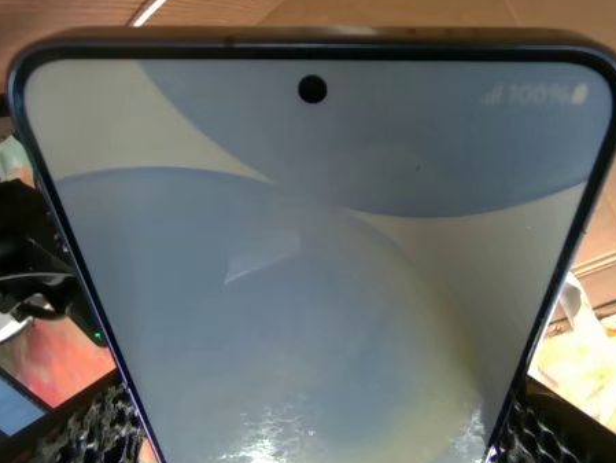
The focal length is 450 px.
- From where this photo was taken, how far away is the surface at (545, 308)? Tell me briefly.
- 70 mm.
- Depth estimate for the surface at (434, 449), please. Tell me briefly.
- The surface at (434, 449) sits about 92 mm away.
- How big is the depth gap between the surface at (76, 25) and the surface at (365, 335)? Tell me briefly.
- Depth difference is 426 mm.
